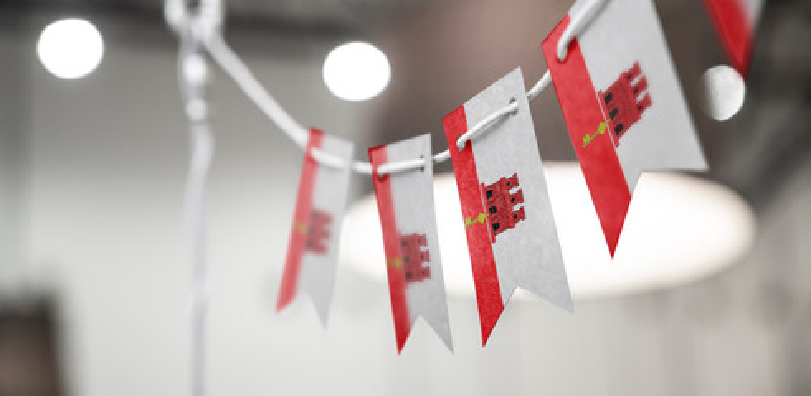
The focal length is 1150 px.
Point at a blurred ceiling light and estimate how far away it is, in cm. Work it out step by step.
Location: (645, 248)
Edges: (344, 241), (754, 231)
Size in pixels = √((754 - 344)² + (241 - 231)²) = 410 px
True size ≈ 80.0 cm
Distance from the camera = focal length × true size / size in pixels = 1150 × 80.0 / 410 = 224.4 cm
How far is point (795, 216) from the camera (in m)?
2.439
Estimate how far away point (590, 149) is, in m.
1.264
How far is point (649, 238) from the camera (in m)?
2.238
